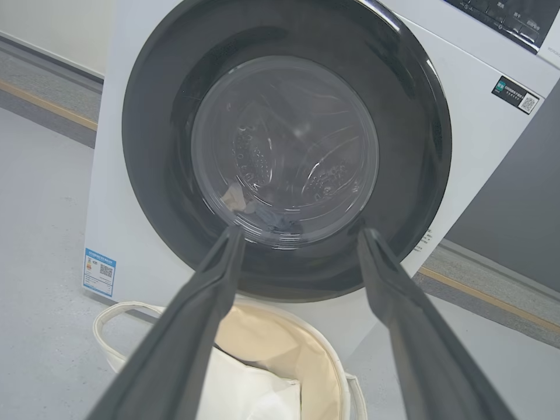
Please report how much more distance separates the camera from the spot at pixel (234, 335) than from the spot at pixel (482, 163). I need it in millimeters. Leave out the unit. 173
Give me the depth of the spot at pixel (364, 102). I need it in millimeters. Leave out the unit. 388
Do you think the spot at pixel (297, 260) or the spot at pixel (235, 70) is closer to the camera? spot at pixel (235, 70)
